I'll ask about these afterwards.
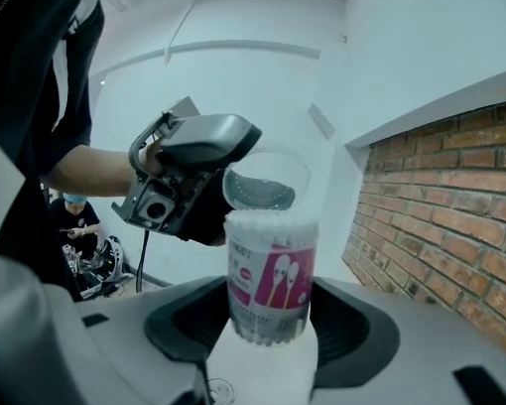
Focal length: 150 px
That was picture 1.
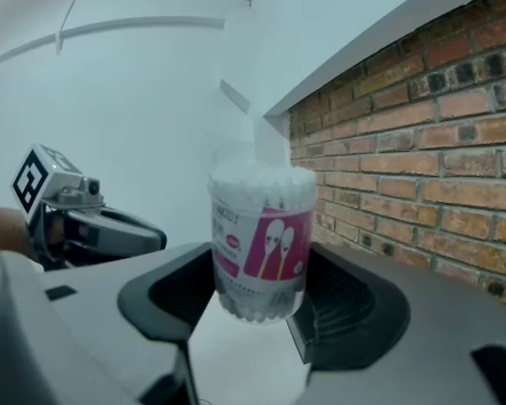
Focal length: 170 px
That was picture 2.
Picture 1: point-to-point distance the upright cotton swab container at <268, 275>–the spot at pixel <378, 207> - 740 millimetres
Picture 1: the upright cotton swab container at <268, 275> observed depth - 61 millimetres
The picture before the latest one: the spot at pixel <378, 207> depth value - 542 millimetres
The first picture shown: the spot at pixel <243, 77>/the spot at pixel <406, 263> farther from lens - the spot at pixel <243, 77>
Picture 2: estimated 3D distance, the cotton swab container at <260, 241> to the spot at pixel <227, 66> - 1013 millimetres
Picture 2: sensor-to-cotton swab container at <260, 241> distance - 67 millimetres
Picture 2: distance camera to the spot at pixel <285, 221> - 65 millimetres
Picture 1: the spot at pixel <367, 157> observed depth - 682 millimetres
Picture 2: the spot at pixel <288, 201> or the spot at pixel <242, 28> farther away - the spot at pixel <242, 28>
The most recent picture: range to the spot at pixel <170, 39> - 709 millimetres
